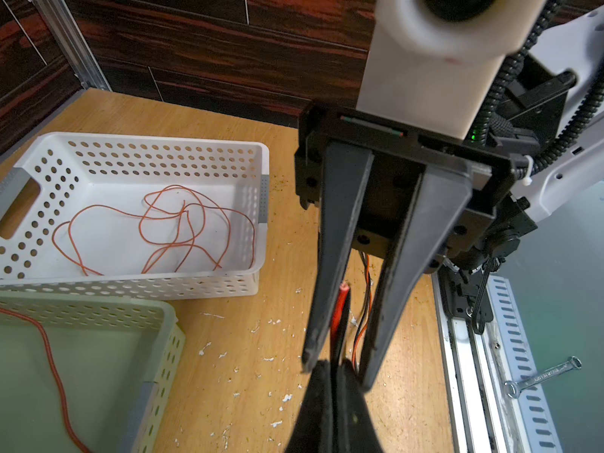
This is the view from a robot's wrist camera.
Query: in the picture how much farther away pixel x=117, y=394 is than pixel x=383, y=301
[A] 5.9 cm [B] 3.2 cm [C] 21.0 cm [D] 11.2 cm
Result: [C]
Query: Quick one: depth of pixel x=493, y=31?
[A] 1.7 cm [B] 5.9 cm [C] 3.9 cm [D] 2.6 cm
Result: [B]
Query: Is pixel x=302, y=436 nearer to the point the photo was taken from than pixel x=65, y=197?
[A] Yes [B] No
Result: [A]
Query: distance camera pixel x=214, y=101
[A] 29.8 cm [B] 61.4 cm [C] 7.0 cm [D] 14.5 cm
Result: [B]
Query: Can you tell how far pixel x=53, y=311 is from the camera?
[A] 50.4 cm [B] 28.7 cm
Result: [B]
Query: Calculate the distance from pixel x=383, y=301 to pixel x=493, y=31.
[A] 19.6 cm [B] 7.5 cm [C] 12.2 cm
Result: [B]
